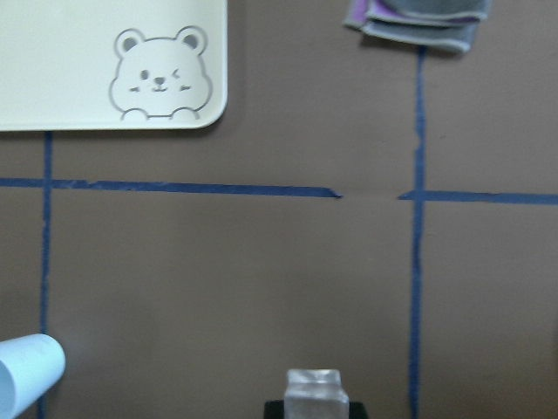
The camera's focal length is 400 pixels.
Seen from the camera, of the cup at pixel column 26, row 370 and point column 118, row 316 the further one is point column 118, row 316.
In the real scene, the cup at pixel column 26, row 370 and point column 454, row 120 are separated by 0.47m, point to point.
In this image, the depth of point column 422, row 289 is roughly 0.39m.
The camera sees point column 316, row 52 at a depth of 0.41m.
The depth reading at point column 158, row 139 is 0.43m.
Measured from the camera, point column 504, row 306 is 0.38m away.
